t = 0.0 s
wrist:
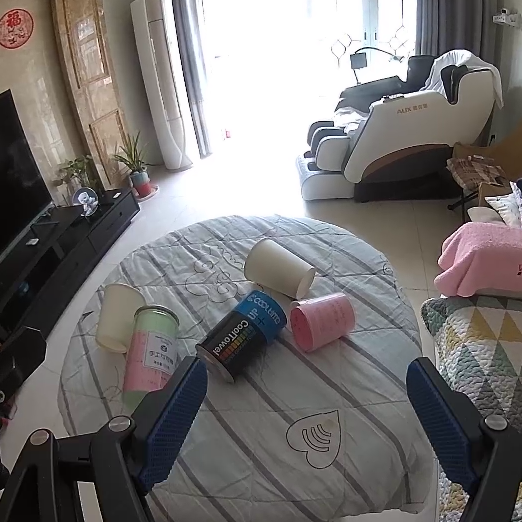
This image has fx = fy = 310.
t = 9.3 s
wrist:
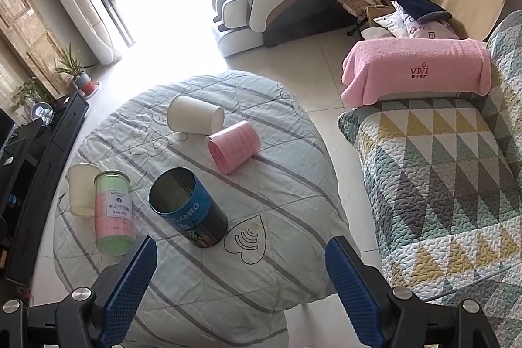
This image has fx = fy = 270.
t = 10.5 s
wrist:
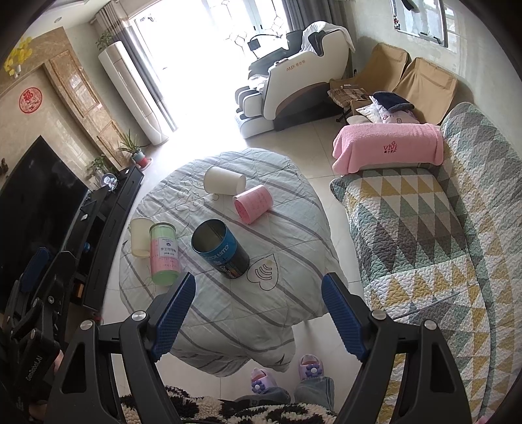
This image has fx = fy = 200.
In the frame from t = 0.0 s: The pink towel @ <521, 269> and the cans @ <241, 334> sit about 837 millimeters from each other.
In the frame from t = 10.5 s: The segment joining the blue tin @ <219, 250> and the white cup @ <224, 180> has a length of 216 millimeters.
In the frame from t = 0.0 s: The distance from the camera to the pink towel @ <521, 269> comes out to 761 millimeters.
